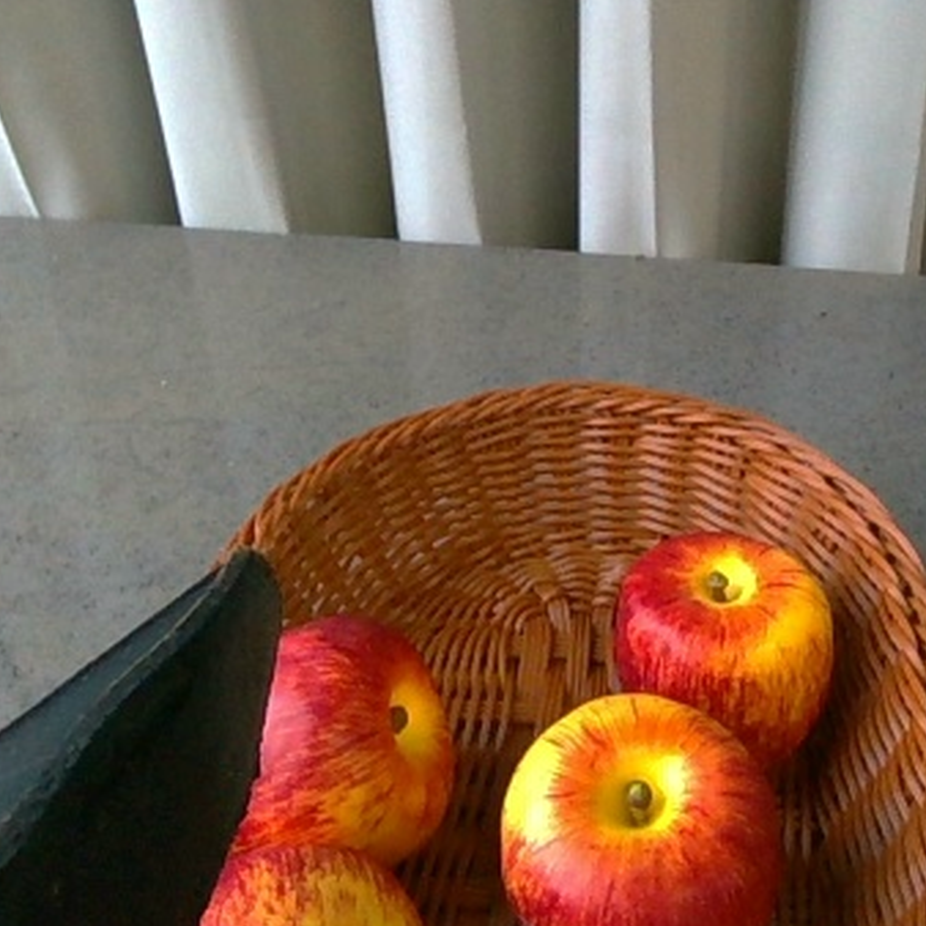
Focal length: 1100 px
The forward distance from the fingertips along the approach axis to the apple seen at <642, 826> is 3.9 in.
